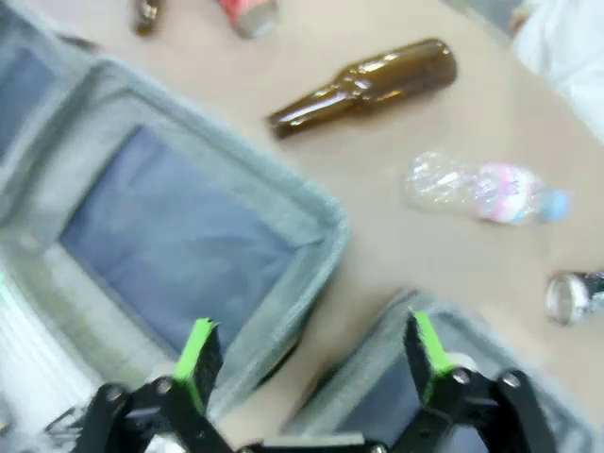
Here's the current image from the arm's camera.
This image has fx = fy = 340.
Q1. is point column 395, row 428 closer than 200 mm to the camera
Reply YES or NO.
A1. NO

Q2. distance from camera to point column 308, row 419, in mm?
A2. Around 288 mm.

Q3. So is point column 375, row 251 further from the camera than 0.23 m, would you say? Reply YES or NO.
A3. YES

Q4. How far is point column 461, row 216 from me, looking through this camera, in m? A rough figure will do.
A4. About 0.32 m from the camera.

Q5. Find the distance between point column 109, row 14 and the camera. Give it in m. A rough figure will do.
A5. It's roughly 0.35 m from the lens.

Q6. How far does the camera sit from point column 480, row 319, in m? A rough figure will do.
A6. I'd estimate 0.31 m.

